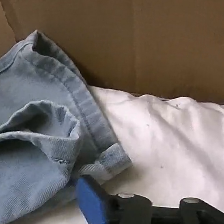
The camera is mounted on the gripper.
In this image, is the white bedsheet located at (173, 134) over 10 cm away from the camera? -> Yep.
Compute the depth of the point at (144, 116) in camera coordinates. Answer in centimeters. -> Around 26.6 cm.
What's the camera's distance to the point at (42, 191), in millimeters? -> Around 210 mm.
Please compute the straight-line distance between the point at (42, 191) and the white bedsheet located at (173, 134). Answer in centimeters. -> Around 11.7 cm.
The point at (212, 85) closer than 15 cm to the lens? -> Nope.
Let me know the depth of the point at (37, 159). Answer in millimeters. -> Around 234 mm.
